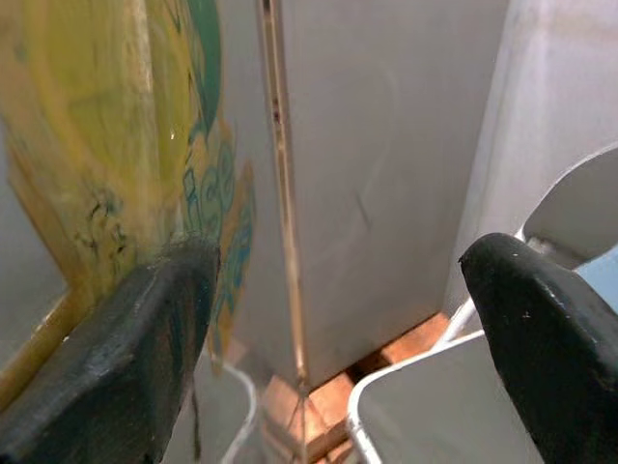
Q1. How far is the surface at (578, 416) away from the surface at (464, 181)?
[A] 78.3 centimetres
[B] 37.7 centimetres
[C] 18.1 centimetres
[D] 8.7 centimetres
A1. A

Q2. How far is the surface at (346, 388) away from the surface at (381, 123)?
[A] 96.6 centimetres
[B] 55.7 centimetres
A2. B

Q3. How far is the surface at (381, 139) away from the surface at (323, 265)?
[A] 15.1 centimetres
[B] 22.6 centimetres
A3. B

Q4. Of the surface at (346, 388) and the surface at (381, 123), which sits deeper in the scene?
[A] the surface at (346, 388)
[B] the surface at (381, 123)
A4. A

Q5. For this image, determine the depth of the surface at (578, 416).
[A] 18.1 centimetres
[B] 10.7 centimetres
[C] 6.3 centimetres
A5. C

